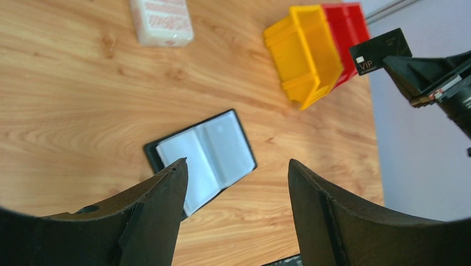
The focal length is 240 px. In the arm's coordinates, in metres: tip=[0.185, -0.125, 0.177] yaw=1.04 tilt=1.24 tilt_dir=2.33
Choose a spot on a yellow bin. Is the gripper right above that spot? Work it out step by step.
Yellow bin: pixel (300, 44)
Going straight down, the gripper lands at: (142, 177)
Offset right in the image ≈ 0.219 m
Offset up in the image ≈ 0.242 m
Image right, in the arm's axes = (cos(yaw), sin(yaw)) = (cos(1.04), sin(1.04)) = (0.506, 0.862)
Image up, in the arm's axes = (-sin(yaw), cos(yaw)) = (-0.862, 0.506)
Move = offset right × image right + offset up × image up = 0.219 × (0.506, 0.862) + 0.242 × (-0.862, 0.506) = (-0.098, 0.311) m
Target = tip + move = (0.185, -0.125) + (-0.098, 0.311) = (0.087, 0.186) m
Distance to move = √((-0.098)² + 0.311²) = 0.326 m
Lined up (within 0.02 m)? 0.326 ≥ 0.02, so no
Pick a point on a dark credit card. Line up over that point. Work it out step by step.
Dark credit card: pixel (388, 44)
Going straight down, the gripper lands at: (142, 177)
Offset right in the image ≈ 0.304 m
Offset up in the image ≈ 0.223 m
Image right, in the arm's axes = (cos(yaw), sin(yaw)) = (cos(1.04), sin(1.04)) = (0.506, 0.862)
Image up, in the arm's axes = (-sin(yaw), cos(yaw)) = (-0.862, 0.506)
Move = offset right × image right + offset up × image up = 0.304 × (0.506, 0.862) + 0.223 × (-0.862, 0.506) = (-0.038, 0.375) m
Target = tip + move = (0.185, -0.125) + (-0.038, 0.375) = (0.147, 0.250) m
Distance to move = √((-0.038)² + 0.375²) = 0.377 m
Lined up before the move (within 0.02 m)? 0.377 ≥ 0.02, so no
